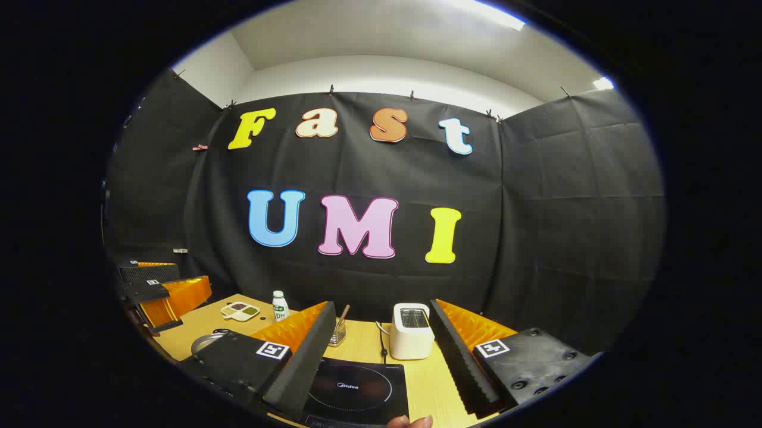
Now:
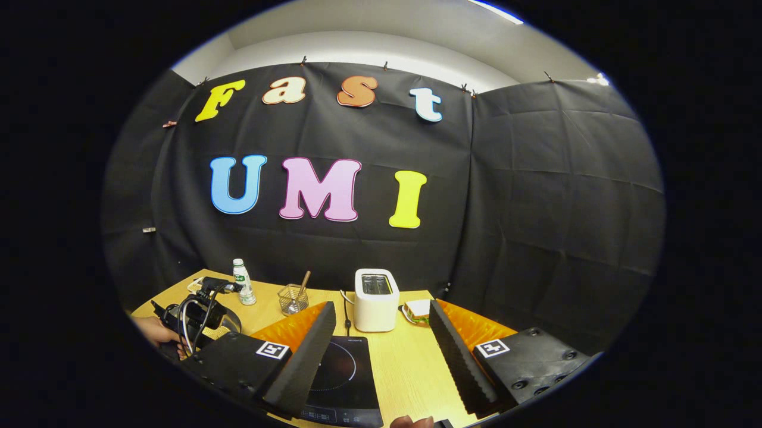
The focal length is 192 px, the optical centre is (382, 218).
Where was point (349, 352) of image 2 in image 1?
[385, 377]
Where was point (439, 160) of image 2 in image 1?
[471, 194]
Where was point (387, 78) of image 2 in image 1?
[415, 110]
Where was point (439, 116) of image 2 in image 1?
[469, 149]
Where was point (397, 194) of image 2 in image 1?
[433, 231]
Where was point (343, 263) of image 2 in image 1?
[381, 297]
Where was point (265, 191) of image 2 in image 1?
[304, 226]
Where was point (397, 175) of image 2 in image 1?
[433, 212]
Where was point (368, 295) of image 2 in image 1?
[407, 328]
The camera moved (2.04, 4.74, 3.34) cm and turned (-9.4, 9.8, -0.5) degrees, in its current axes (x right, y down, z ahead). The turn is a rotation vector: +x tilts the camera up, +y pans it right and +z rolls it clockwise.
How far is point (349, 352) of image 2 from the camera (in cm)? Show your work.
Same point in image 1: (385, 377)
Lens distortion: too large to triangulate
Estimated depth ≈ 33.9 cm
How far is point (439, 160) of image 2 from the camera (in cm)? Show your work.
Same point in image 1: (471, 194)
Lens distortion: too large to triangulate
Estimated depth ≈ 98.4 cm
